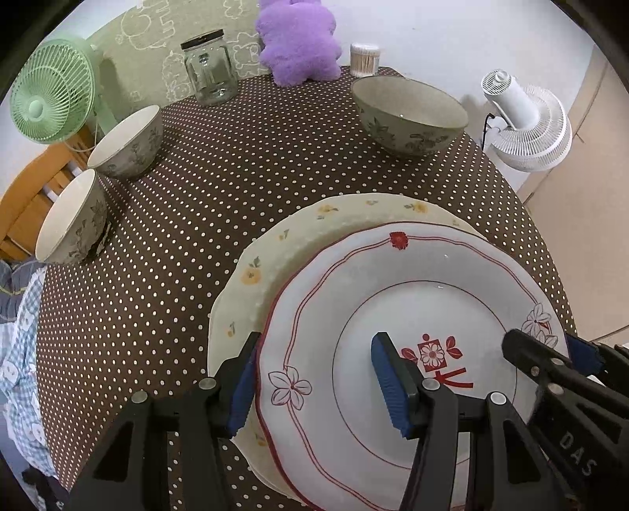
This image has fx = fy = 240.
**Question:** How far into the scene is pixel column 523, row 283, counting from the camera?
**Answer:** 11.2 cm from the camera.

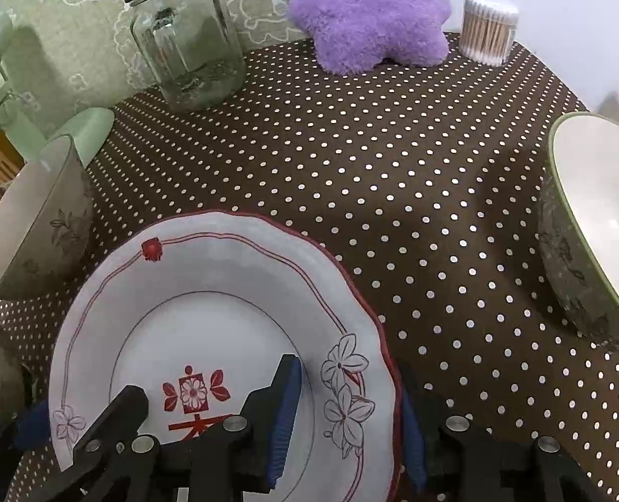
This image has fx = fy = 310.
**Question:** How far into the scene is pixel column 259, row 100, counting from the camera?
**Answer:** 23.5 cm from the camera.

